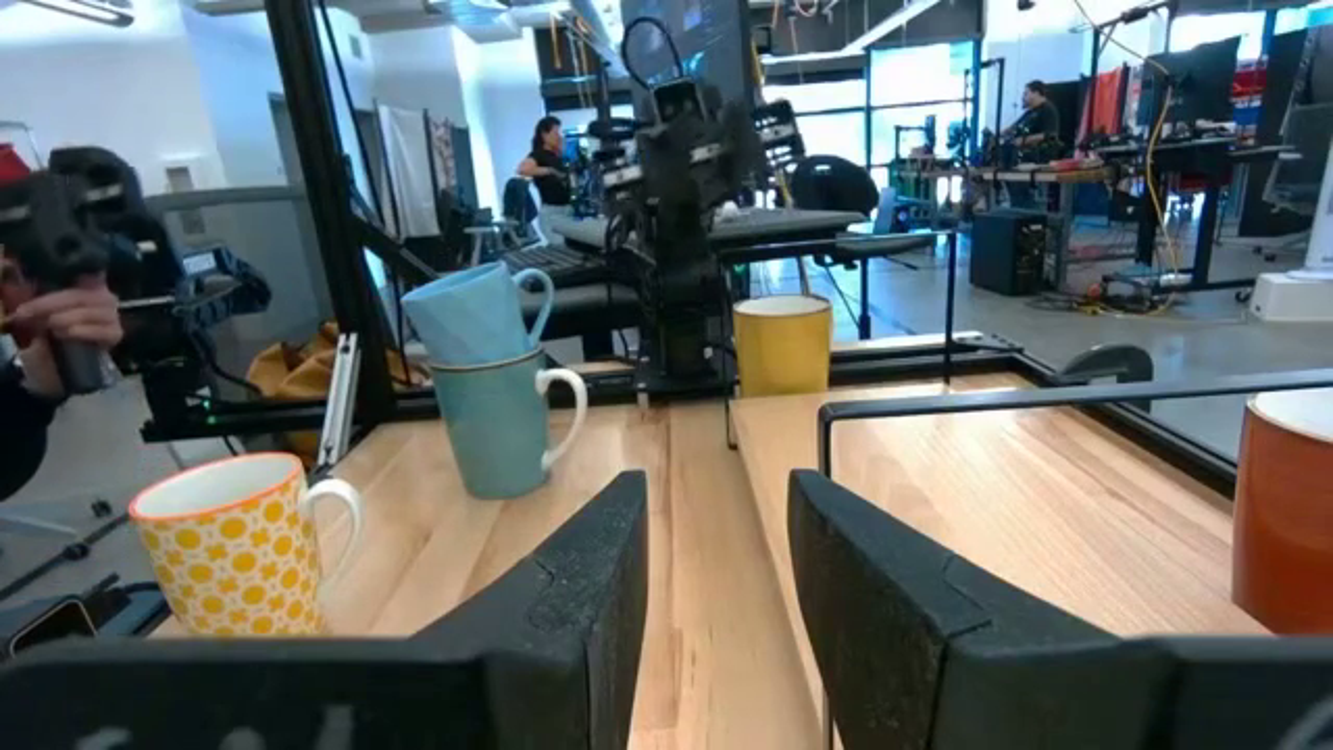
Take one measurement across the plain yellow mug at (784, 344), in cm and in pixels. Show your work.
Actual size ~ 9.1 cm
Edges: (736, 347), (830, 342)
Size in pixels = sqrt((830 - 736)**2 + (347 - 342)**2) = 94 px
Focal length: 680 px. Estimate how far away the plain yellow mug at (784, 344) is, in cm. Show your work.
Depth = focal length * actual size / size in pixels = 680 * 9.1 / 94 = 65.8 cm
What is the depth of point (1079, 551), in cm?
42.0
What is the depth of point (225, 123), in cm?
445.2
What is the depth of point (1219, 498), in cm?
46.4
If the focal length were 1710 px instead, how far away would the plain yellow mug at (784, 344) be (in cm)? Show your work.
Depth = focal length * actual size / size in pixels = 1710 * 9.1 / 94 = 165.5 cm
